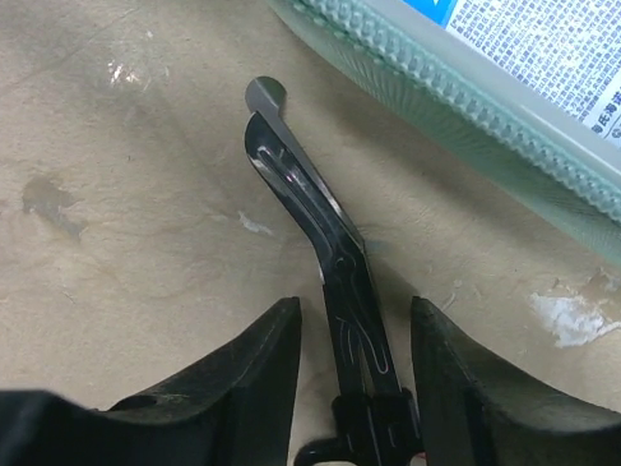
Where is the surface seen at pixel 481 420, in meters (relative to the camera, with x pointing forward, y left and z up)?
(0.062, -0.022, -0.024)

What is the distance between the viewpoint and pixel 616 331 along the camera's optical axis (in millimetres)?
140

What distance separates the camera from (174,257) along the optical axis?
0.516 ft

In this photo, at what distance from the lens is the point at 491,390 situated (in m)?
0.08

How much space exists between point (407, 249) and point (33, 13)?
0.407 feet

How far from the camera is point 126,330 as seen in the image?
0.17m

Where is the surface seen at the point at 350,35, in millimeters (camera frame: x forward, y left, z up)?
(59, -5, 23)

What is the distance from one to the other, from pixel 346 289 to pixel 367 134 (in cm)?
4.5

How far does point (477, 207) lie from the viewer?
0.459ft

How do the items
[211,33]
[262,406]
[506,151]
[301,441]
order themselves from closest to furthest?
1. [506,151]
2. [262,406]
3. [211,33]
4. [301,441]

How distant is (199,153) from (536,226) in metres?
0.10

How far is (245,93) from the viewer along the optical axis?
0.14 metres

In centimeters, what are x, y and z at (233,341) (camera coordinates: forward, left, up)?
(10.8, 1.6, -2.3)

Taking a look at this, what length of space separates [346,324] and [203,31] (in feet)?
0.30

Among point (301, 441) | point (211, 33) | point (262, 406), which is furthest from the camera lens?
point (301, 441)

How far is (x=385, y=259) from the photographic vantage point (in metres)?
0.15

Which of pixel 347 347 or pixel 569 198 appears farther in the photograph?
pixel 347 347

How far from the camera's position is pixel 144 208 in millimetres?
155

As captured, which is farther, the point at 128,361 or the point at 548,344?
the point at 128,361

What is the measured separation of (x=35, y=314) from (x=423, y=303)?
4.89 inches

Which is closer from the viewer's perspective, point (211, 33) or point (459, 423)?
point (459, 423)

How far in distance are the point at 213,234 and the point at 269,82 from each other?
47 millimetres

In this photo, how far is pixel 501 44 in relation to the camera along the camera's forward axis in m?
0.11
